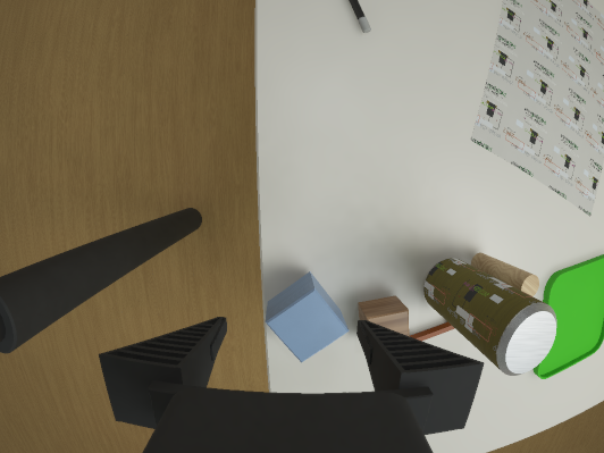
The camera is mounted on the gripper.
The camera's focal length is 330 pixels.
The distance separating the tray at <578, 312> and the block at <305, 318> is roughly 36.6 centimetres.
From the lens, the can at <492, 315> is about 18.9 centimetres away.
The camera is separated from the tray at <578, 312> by 31.9 centimetres.
